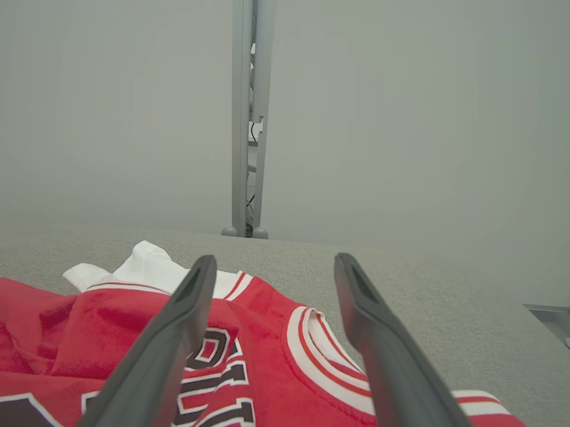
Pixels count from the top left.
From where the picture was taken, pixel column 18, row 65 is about 55.0 centimeters away.
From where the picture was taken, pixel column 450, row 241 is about 72.9 centimeters away.
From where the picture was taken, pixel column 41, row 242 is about 34.0 centimeters away.
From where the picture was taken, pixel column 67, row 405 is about 12.3 centimeters away.
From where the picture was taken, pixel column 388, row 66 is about 58.7 centimeters away.
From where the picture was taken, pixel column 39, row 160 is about 61.9 centimeters away.
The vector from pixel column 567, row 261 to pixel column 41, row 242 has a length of 110.6 centimeters.
